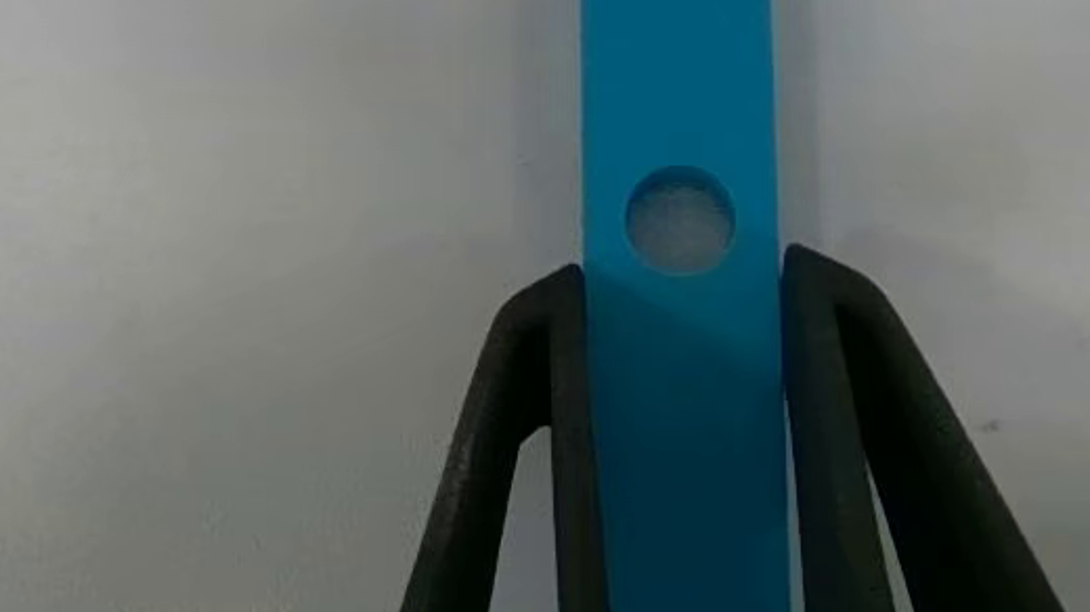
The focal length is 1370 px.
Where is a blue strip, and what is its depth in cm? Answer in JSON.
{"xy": [682, 223], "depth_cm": 13.1}
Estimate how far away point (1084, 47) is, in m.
0.14
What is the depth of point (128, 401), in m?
0.13
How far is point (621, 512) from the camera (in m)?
0.12
